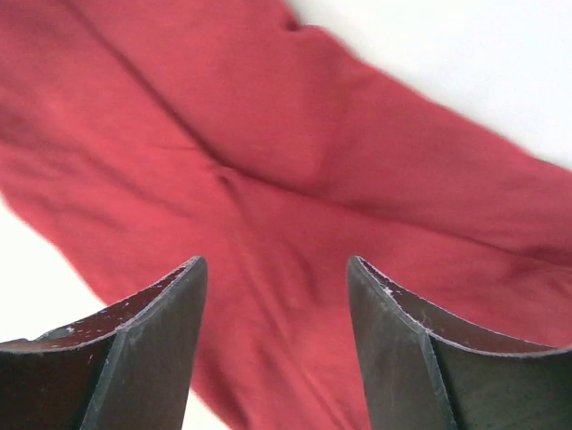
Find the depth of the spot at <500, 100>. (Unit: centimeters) 21.1 cm
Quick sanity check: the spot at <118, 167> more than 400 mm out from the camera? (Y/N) N
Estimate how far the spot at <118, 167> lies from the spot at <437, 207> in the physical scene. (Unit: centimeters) 20.0 cm
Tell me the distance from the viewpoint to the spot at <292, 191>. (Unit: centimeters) 22.3 cm
